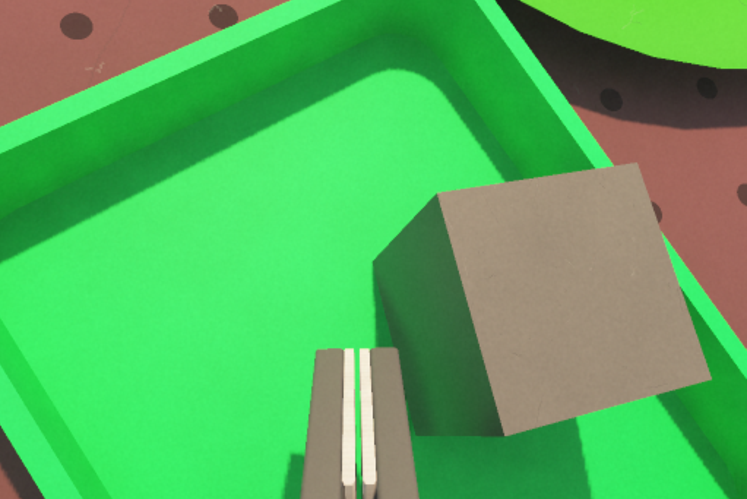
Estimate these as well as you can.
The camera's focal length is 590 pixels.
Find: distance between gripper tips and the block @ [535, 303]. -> Estimated at 3.5cm.
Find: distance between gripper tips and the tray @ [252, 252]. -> Estimated at 4.6cm.
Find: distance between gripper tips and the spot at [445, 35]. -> Estimated at 9.7cm.
